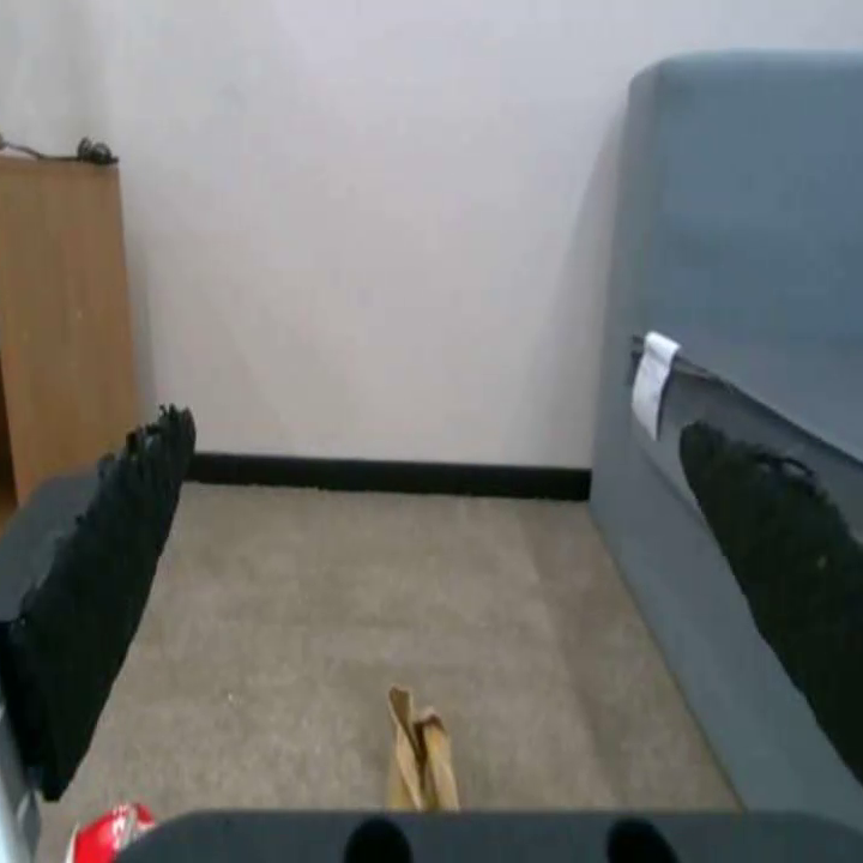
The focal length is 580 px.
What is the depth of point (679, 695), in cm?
70.0
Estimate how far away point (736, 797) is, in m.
0.58
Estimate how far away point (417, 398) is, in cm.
109.5
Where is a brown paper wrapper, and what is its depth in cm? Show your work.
Pixel: (422, 780)
Endpoints: (392, 749), (450, 749)
Apparent span = 450 − 392 = 58 px
Actual span ≈ 5.3 cm
Distance = focal length × actual span ÷ apparent span = 580 × 5.3 ÷ 58 = 53.0 cm
